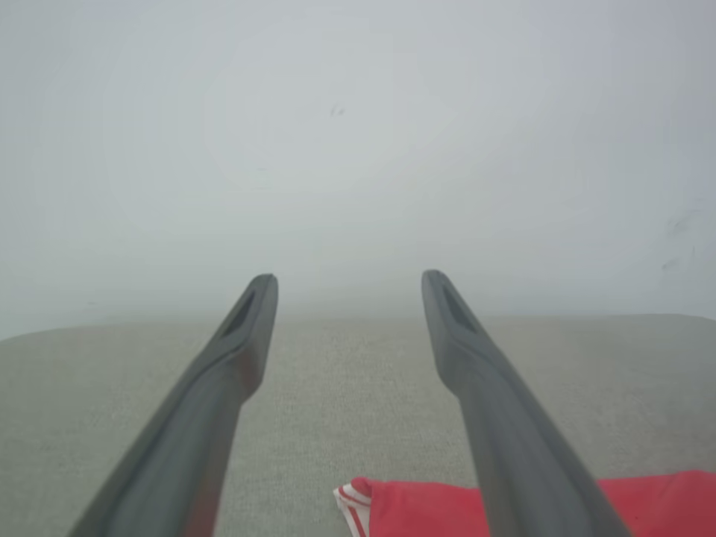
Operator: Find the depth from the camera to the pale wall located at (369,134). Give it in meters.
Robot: 0.550 m
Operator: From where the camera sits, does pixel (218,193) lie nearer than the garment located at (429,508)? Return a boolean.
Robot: false
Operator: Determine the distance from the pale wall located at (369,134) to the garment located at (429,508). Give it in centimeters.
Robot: 47.7 cm
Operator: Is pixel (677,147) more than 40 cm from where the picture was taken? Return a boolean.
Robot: true
